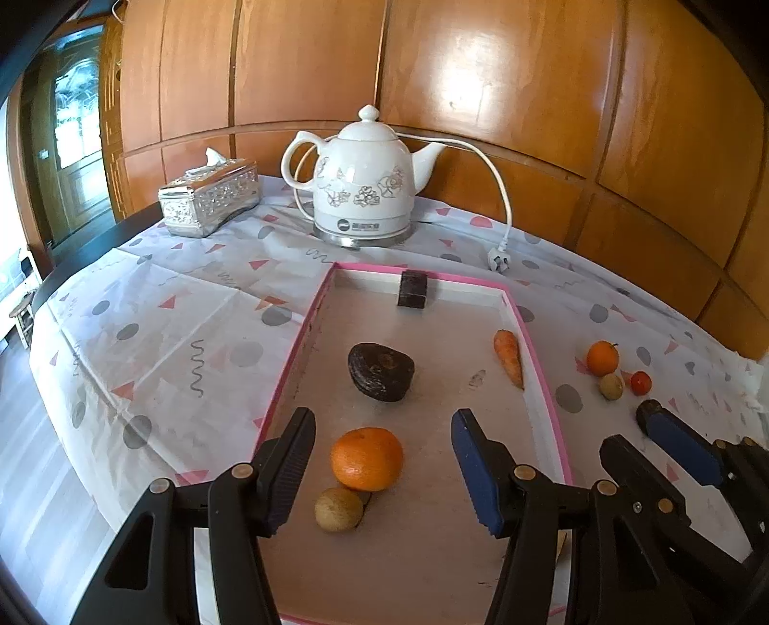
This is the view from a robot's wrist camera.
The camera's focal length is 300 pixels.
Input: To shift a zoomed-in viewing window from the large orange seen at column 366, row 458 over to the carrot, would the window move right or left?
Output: right
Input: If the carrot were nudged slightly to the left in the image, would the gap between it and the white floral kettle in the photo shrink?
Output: yes
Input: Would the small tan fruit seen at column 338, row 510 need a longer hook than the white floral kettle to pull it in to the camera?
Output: no
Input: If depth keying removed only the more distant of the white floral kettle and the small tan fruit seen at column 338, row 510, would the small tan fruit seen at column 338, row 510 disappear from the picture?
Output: no
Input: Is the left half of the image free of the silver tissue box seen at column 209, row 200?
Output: no
